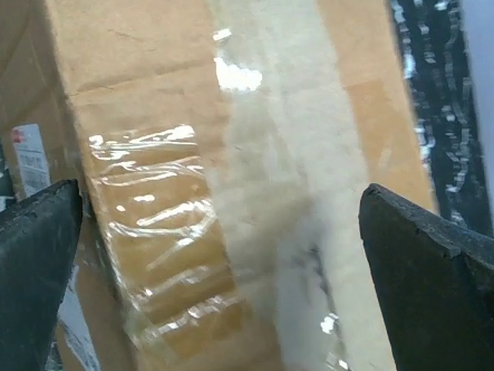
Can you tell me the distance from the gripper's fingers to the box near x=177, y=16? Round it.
roughly 2 inches
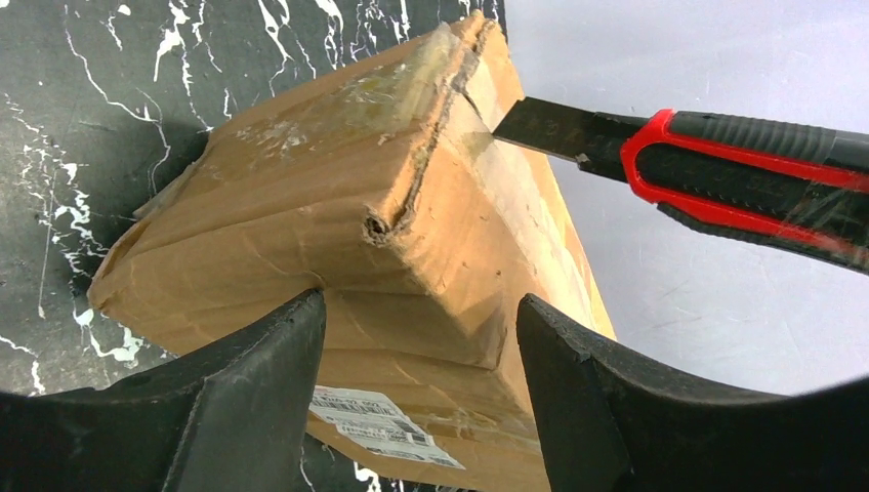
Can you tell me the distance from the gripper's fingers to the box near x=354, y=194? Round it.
roughly 2 inches
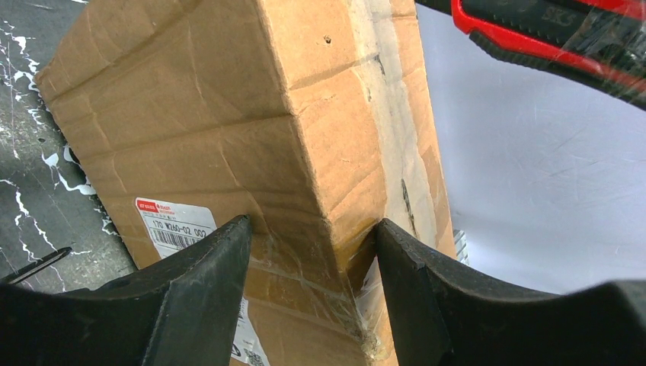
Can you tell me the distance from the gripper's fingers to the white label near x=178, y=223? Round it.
roughly 3 inches
